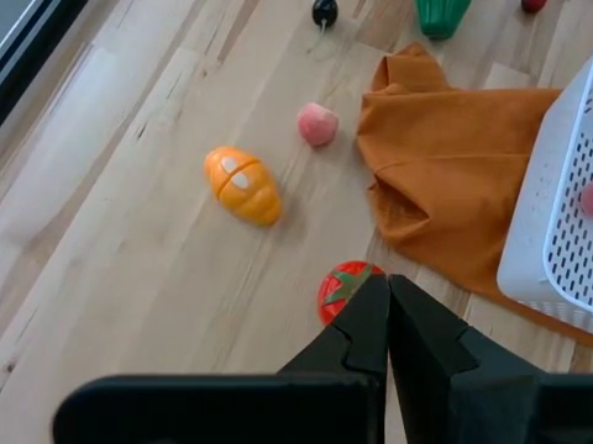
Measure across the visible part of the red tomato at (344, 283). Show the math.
True size: about 4.4 cm
Edges: (319, 307), (367, 263)
Size in the image = sqrt((367 - 319)^2 + (307 - 263)^2) = 65 px
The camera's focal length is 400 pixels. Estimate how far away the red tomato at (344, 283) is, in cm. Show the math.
Distance from the camera = focal length * true size / size in the image = 400 * 4.4 / 65 = 27.1 cm
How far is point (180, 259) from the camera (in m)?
0.307
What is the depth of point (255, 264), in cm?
30.9
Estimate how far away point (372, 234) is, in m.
0.319
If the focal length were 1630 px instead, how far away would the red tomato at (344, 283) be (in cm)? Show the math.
Distance from the camera = focal length * true size / size in the image = 1630 * 4.4 / 65 = 110.3 cm
